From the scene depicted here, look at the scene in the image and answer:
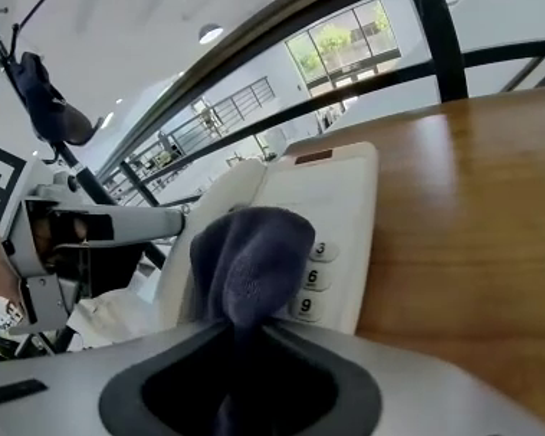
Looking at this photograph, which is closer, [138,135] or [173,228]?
[173,228]

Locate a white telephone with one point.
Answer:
(340,199)

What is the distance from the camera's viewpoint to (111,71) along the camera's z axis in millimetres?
3395

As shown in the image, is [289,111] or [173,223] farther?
[289,111]

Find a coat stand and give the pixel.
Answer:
[25,71]

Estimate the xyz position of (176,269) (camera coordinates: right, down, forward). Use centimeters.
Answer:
(-7.3, 4.0, 15.4)

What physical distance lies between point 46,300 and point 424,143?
424 millimetres

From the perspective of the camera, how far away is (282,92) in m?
7.26

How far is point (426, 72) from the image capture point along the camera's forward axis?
0.34 m

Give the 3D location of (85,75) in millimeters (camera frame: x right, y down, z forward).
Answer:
(-3709, -2934, 2953)

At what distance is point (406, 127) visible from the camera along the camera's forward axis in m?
0.30

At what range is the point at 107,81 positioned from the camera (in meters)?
3.45

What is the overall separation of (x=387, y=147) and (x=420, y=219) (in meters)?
0.15

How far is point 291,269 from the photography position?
0.372ft

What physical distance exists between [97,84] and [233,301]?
18.588 ft

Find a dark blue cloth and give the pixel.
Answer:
(248, 265)

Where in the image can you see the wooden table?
(528, 258)

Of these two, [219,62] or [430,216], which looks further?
[219,62]

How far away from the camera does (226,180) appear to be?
0.20 m

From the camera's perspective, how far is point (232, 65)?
0.44 m

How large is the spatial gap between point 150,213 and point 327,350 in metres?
0.15
